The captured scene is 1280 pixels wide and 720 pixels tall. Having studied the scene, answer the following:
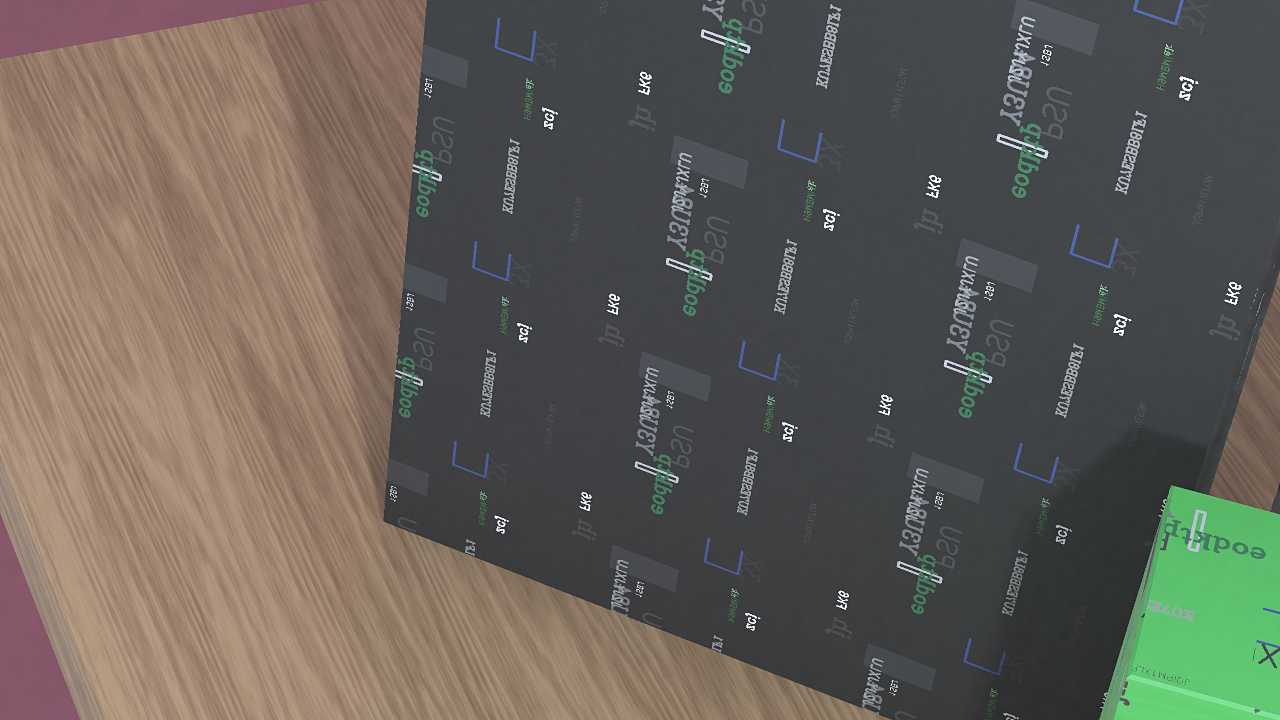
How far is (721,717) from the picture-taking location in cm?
101.3

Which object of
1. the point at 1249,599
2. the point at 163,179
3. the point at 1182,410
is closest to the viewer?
the point at 1249,599

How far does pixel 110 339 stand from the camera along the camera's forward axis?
109.1cm

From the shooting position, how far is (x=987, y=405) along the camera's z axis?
0.927 m

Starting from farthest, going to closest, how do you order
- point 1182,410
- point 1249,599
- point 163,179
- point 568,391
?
point 163,179 → point 568,391 → point 1182,410 → point 1249,599

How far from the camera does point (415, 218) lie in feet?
3.166

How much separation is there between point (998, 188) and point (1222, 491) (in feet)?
0.809

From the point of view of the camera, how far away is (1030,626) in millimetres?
972

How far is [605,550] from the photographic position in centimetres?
102.0

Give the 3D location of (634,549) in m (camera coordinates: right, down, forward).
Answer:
(-0.002, 0.052, 1.015)

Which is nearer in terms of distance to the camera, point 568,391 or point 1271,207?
point 1271,207

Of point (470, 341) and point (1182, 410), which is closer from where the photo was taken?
point (1182, 410)

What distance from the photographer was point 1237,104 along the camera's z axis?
2.741 feet

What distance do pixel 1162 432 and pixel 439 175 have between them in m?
0.198

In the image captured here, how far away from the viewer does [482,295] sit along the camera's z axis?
97.4 centimetres

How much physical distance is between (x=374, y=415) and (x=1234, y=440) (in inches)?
10.25

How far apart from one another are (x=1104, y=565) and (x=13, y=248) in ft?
1.191

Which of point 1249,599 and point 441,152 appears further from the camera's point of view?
point 441,152

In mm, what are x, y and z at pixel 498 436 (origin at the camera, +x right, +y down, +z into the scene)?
(-39, 21, 1007)

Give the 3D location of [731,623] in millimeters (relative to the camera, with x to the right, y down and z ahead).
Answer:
(25, 73, 1019)

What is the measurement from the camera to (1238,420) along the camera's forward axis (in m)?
1.117

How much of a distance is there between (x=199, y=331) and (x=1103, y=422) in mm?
308

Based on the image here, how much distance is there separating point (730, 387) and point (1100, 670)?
125 millimetres
